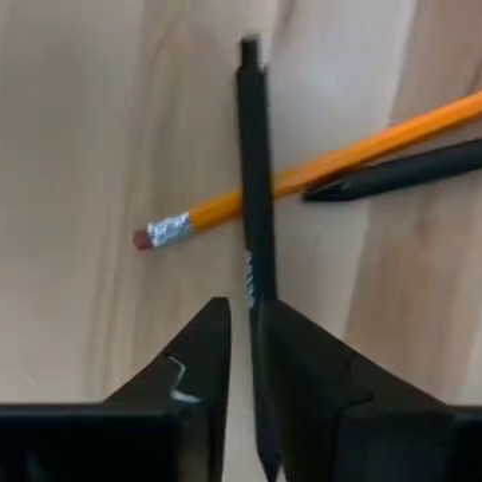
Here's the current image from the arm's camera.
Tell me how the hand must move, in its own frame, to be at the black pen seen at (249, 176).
0.1 inches to the right, 1.1 inches up, 1.7 inches forward

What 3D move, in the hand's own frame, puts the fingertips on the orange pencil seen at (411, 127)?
2.1 inches to the right, 1.7 inches up, 1.9 inches forward

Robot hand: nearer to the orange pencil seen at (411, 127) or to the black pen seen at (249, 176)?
black pen

